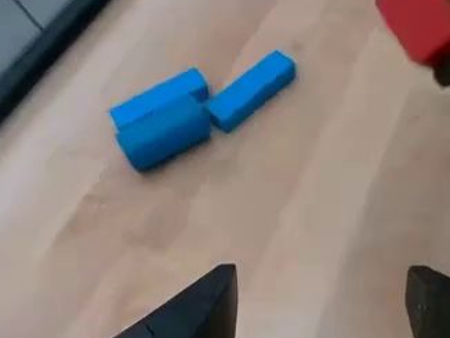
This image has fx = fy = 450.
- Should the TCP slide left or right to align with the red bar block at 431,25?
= right
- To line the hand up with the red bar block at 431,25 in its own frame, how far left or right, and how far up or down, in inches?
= right: 1.2, up: 2.4
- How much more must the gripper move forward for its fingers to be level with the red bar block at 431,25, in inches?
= 1.3
